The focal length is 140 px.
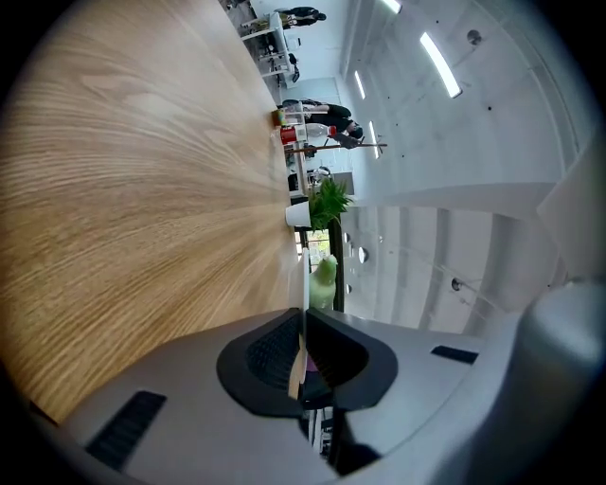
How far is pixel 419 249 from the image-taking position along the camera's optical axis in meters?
3.215

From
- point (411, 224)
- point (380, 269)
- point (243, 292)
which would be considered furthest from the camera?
point (380, 269)

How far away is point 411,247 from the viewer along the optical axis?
11.804 ft

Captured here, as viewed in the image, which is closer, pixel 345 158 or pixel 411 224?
pixel 411 224

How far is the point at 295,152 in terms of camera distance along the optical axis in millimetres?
1421

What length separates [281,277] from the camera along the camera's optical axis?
0.424 meters

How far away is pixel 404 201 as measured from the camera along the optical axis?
1.693 meters

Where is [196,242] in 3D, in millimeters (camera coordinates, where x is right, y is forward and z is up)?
(-109, 128, -2)

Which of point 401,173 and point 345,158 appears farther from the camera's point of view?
point 345,158

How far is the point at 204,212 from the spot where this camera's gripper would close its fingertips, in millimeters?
149

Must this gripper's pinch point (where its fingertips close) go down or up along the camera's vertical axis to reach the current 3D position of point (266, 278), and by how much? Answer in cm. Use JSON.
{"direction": "down", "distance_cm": 3.2}

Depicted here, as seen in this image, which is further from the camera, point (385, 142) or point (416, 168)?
point (385, 142)

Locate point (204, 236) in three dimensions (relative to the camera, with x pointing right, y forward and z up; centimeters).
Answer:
(-10.8, 14.0, 0.5)

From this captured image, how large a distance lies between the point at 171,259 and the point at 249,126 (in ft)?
1.026

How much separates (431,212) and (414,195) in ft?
6.713

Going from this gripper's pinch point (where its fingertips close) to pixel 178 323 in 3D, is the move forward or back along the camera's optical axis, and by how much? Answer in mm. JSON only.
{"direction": "back", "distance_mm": 20}

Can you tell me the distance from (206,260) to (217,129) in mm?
182

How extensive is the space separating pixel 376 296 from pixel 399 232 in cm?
351.1

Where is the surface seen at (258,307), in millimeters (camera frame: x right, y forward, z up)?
(-82, 246, -125)

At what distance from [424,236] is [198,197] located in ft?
14.148

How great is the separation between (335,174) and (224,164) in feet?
17.637

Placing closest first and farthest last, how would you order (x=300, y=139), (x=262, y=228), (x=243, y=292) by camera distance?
(x=243, y=292)
(x=262, y=228)
(x=300, y=139)

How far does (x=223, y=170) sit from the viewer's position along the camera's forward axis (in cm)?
17.9

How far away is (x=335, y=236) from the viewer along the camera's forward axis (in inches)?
32.73

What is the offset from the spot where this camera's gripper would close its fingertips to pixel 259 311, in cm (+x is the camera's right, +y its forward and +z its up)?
(-8.8, 14.1, -8.2)

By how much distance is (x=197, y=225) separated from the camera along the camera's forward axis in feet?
0.429

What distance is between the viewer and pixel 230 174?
0.195 meters
